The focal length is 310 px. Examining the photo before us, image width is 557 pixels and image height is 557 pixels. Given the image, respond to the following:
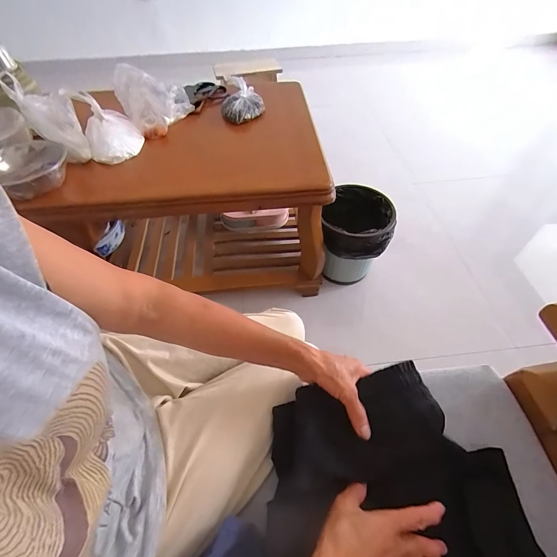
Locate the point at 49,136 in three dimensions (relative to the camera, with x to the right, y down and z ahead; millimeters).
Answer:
(-495, -308, 673)

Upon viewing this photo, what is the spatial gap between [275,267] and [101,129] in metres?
0.586

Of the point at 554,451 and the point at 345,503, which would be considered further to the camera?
the point at 554,451

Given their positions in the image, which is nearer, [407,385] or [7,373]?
[7,373]

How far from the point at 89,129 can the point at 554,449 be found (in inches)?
39.04

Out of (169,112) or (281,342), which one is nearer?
(281,342)

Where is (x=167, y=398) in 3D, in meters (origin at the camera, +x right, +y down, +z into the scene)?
(-0.154, 0.167, 0.430)

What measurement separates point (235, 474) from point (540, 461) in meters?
0.375

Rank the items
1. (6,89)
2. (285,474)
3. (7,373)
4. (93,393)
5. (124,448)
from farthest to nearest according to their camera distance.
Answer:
(6,89)
(285,474)
(124,448)
(93,393)
(7,373)

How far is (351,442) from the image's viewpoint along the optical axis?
14.21 inches

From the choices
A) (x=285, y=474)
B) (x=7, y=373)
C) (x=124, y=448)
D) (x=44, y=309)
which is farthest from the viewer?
(x=285, y=474)

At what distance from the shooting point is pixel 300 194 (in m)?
0.669

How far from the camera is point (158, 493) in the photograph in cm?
32.0

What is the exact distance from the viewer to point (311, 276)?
3.065ft

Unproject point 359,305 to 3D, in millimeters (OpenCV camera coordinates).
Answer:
(261, 87, 1004)

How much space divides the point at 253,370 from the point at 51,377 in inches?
10.56

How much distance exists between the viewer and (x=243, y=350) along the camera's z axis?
1.182 feet

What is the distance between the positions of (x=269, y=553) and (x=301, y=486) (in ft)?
0.219

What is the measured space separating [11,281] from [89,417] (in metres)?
0.119

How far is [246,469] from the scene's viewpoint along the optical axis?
36.6cm

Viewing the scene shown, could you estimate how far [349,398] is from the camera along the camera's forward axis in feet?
1.178

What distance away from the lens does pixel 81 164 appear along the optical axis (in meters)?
0.720

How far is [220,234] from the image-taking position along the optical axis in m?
1.073
